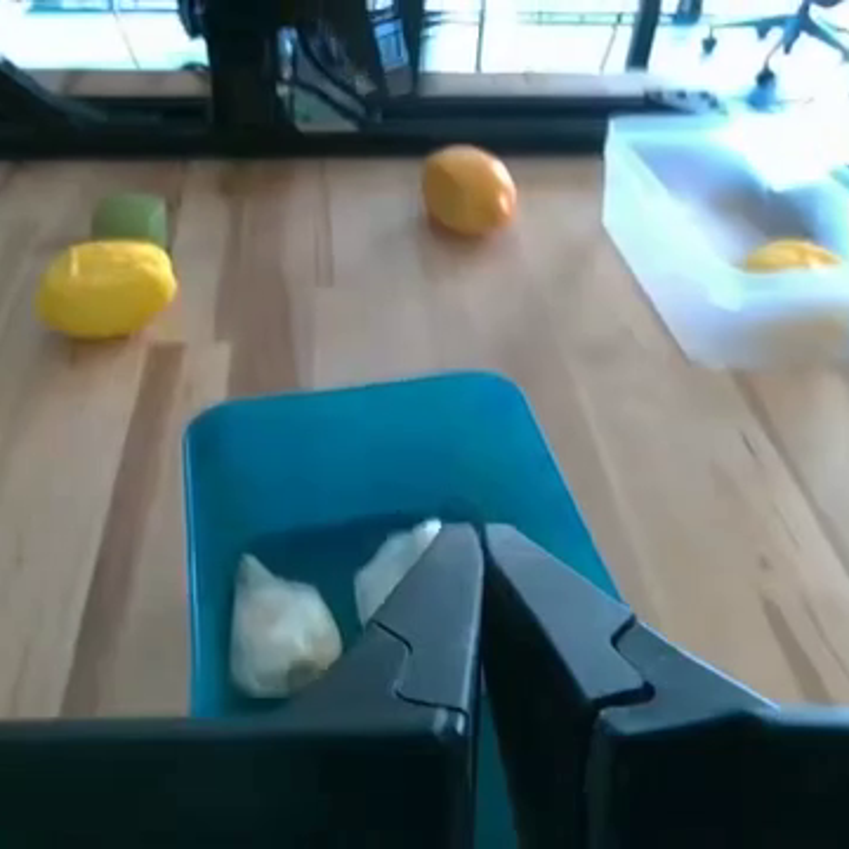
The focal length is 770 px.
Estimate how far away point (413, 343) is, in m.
0.42
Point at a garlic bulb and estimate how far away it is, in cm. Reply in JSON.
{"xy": [286, 633], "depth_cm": 24.6}
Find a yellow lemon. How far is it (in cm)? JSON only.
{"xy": [107, 281], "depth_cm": 38.2}
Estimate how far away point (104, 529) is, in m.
0.32
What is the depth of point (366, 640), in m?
0.07
